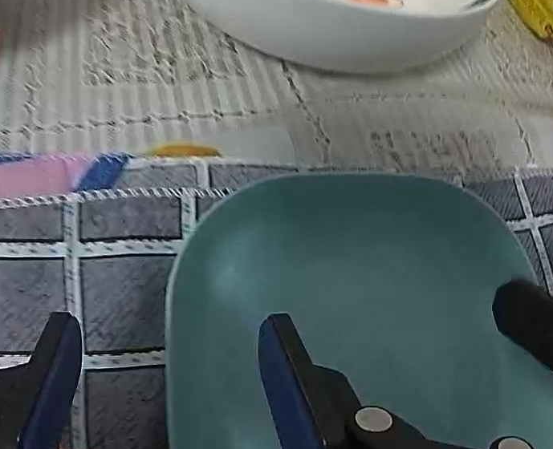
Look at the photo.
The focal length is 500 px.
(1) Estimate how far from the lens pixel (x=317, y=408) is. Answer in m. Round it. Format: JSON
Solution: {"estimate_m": 0.08}
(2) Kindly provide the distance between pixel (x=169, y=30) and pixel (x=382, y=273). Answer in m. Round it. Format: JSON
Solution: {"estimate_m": 0.16}
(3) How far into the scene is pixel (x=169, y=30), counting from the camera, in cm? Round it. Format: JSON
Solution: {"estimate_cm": 23}
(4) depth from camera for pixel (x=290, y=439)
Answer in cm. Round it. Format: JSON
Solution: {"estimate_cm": 9}
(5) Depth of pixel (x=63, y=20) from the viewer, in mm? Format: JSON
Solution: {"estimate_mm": 224}
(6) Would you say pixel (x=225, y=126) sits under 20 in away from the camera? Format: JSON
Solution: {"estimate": true}
